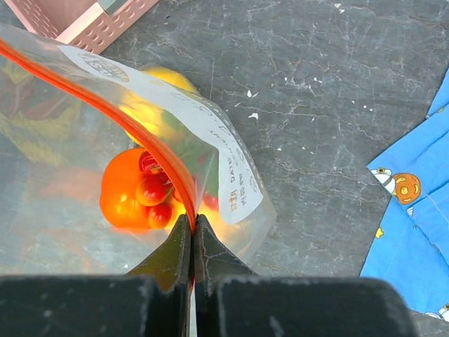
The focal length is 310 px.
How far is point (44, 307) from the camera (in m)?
0.032
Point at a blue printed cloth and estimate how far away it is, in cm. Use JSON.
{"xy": [407, 256], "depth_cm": 33.7}
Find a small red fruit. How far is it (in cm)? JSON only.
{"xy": [161, 213], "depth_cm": 26.4}
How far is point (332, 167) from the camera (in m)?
0.338
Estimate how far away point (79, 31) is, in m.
0.271
